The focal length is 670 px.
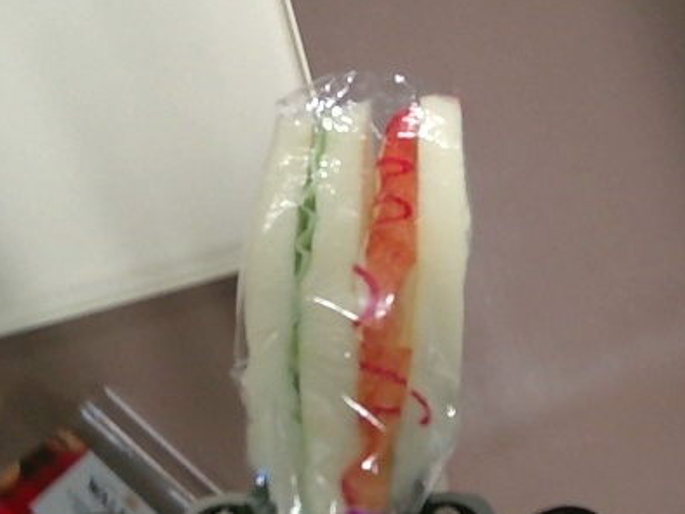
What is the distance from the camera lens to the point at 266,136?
41.4 cm

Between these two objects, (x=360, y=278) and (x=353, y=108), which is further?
(x=353, y=108)

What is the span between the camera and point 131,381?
0.422 m

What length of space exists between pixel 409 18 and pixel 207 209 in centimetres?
17.3

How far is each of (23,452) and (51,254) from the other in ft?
0.397

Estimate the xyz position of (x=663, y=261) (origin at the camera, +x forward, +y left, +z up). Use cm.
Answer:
(42.2, -20.9, -0.3)

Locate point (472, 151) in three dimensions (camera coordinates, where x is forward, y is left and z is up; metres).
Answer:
(0.417, -0.082, 0.067)

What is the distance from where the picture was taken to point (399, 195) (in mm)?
141

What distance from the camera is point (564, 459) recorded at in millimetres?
428

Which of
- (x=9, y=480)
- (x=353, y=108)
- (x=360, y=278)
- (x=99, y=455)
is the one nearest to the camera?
(x=360, y=278)

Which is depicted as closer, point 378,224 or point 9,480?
point 378,224

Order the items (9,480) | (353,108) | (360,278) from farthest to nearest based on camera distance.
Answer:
(9,480)
(353,108)
(360,278)

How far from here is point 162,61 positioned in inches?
16.19

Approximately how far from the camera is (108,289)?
417 mm

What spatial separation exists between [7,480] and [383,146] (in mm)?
285

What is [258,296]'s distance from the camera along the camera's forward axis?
0.138 meters

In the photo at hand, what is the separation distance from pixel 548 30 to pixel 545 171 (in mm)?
90

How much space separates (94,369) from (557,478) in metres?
0.298

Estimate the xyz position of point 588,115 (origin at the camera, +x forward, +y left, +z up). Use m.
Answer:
(0.416, -0.158, 0.091)

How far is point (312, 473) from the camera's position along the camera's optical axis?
0.404ft

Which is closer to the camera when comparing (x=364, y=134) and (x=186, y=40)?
(x=364, y=134)

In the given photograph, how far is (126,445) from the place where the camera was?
1.371ft

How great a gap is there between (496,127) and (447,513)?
33.8 cm
